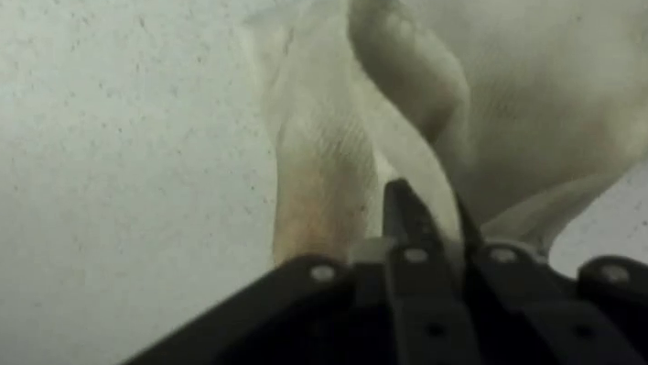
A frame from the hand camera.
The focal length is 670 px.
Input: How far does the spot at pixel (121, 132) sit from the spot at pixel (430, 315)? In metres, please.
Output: 0.309 m
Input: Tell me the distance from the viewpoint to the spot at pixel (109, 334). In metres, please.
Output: 0.520 m
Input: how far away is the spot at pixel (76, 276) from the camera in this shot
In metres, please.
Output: 0.482 m
